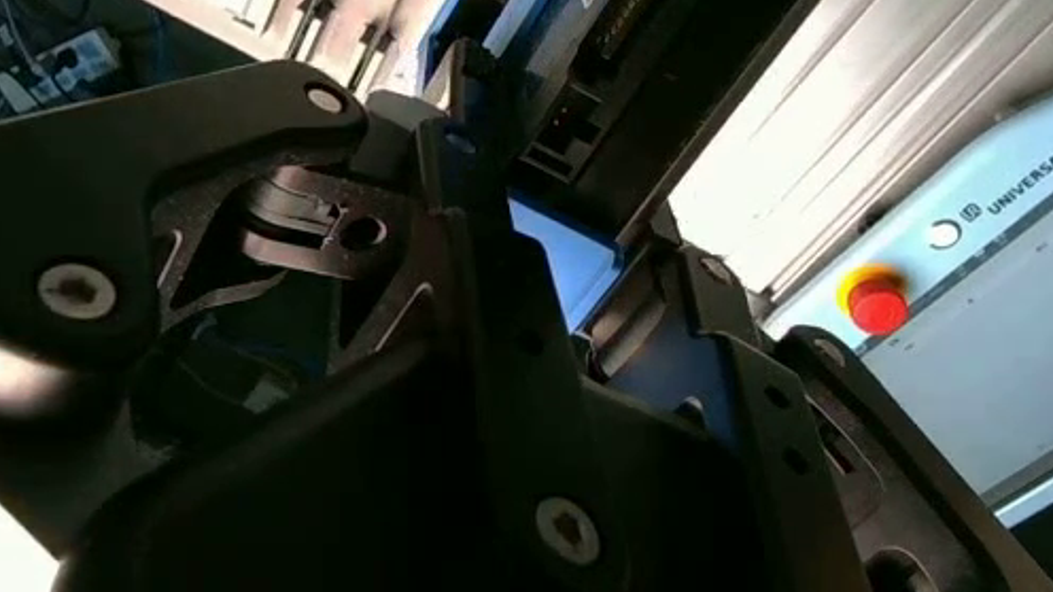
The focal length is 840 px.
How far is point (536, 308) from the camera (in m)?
0.091
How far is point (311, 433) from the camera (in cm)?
7.1
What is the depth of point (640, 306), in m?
0.129
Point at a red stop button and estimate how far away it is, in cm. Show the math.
Position in the image: (879, 308)
Edges: (848, 305), (907, 305)
Size in pixels = 907 - 848 = 59 px
Actual size ≈ 3.0 cm
Distance = focal length × actual size / size in pixels = 840 × 3.0 / 59 = 42.7 cm
